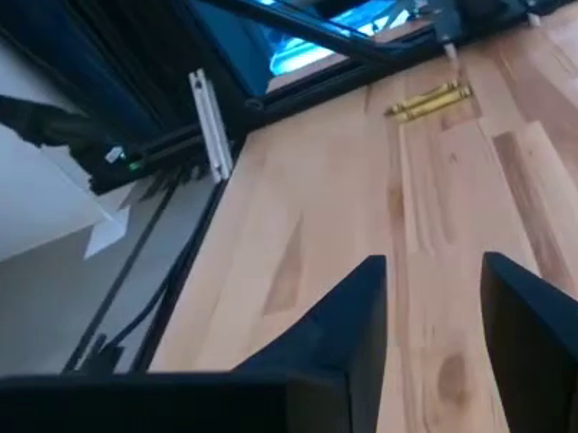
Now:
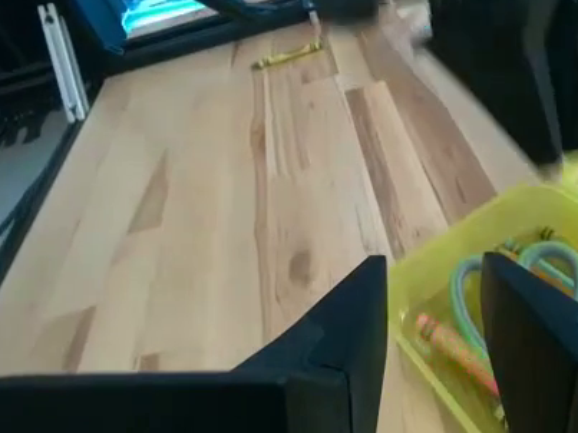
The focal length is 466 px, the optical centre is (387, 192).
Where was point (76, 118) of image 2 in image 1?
[222, 177]
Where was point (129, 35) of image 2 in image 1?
[269, 87]
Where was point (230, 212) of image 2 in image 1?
hidden
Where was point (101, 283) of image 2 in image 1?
hidden
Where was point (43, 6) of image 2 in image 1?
[194, 73]
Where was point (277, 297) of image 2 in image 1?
[426, 423]
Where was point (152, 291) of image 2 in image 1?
hidden
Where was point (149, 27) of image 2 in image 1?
[286, 78]
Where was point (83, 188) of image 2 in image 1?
[224, 257]
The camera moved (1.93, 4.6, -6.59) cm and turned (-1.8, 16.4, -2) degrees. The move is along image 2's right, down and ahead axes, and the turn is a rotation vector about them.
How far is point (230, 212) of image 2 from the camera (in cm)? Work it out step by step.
In image 1: hidden, so can't triangulate
Estimated depth ~ 38.5 cm
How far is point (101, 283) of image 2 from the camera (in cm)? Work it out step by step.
In image 1: hidden, so can't triangulate
Estimated depth ~ 35.3 cm
